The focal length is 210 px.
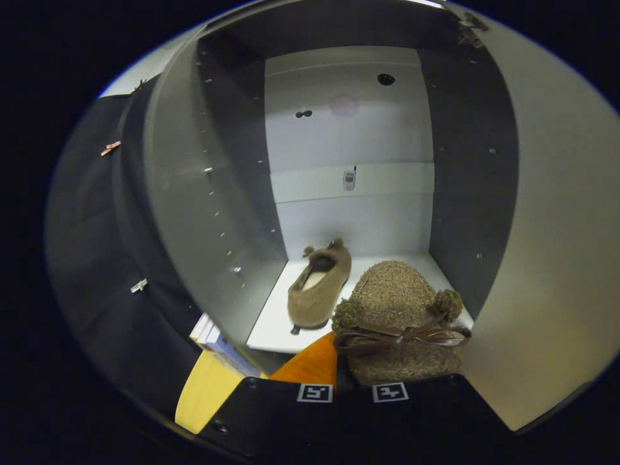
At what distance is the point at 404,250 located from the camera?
1.510 ft

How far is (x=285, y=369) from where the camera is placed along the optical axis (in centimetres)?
8.7

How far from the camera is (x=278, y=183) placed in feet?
1.48

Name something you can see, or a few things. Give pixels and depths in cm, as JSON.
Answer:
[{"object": "cabinet", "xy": [349, 129], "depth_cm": 37.5}]

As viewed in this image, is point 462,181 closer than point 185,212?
No

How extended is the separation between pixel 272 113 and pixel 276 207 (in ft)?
0.80

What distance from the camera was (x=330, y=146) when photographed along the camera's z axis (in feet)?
1.30

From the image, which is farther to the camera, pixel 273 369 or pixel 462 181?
pixel 273 369

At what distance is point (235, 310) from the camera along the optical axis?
0.28m

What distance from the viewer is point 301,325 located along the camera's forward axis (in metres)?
0.27

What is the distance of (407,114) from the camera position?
0.33 meters

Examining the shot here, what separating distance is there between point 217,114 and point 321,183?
26.5cm

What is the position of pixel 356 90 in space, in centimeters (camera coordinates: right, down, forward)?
(7.3, -33.6, 33.5)

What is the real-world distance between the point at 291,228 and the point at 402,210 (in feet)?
0.83

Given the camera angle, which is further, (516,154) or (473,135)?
(473,135)

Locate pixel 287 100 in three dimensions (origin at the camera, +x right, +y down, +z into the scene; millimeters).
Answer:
(-68, -322, 371)

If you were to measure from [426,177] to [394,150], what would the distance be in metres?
0.10

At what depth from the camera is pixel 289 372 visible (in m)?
0.08
